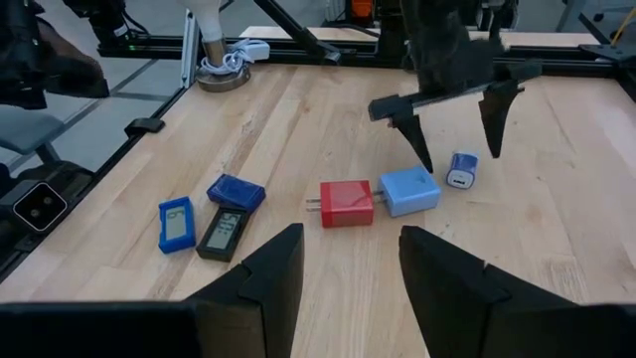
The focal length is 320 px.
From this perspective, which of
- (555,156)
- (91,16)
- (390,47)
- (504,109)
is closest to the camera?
(504,109)

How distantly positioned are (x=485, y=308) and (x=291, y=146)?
40.6cm

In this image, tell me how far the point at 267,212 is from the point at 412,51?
238 millimetres

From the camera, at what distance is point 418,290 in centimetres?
8.8

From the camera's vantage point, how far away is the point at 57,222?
37.3 cm

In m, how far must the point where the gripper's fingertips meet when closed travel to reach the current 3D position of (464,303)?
0.048

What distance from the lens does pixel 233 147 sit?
0.459 metres

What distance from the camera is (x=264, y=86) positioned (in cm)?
57.8

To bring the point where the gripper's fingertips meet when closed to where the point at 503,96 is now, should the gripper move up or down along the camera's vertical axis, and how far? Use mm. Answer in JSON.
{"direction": "up", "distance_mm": 108}

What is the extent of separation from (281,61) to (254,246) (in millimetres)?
420

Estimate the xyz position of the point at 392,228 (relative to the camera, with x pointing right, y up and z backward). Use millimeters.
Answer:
(77, -50, -345)

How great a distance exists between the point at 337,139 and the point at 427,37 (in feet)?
0.600

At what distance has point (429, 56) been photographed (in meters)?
0.317

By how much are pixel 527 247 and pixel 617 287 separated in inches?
2.88

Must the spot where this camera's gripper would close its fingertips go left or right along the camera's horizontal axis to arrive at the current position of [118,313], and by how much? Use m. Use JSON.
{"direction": "left", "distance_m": 0.032}

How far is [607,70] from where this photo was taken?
20.34 inches

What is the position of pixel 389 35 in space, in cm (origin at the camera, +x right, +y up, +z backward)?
(12.0, 25.4, -55.9)

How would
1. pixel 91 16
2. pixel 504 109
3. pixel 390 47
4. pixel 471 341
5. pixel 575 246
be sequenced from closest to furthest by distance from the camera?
pixel 471 341, pixel 575 246, pixel 504 109, pixel 390 47, pixel 91 16

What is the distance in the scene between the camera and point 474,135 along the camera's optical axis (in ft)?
1.451

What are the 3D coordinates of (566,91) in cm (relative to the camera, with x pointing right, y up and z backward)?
(38.8, 14.0, -50.2)

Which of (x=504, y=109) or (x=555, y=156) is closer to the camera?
(x=504, y=109)

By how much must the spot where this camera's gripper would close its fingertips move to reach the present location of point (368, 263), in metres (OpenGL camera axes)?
(0.036, -0.062, -0.208)

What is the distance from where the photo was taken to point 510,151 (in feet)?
1.360

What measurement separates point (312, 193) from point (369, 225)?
0.080 m

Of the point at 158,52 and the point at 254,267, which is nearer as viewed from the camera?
the point at 254,267

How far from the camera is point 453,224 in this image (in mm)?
342

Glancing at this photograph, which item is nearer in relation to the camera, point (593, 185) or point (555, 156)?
point (593, 185)
